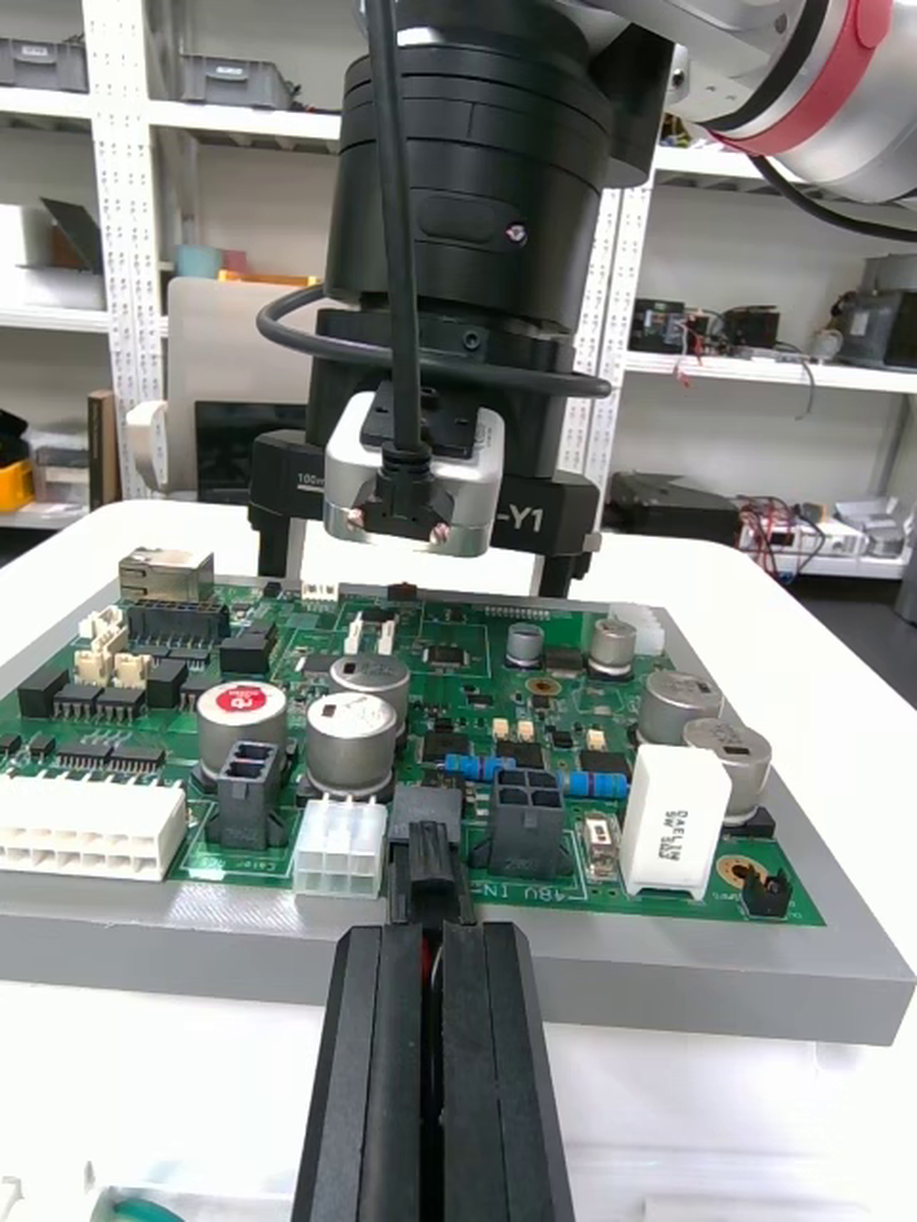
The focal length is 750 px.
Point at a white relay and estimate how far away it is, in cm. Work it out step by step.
Position in the image: (665, 821)
Edges: (661, 892), (688, 747)
Size in pixels = √((688 - 661)² + (892 - 747)²) = 147 px
Physical size ≈ 2.5 cm
Distance from the camera = focal length × physical size / size in pixels = 750 × 2.5 / 147 = 12.8 cm
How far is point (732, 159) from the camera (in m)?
2.167
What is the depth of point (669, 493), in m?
2.648
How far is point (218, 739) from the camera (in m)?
0.145
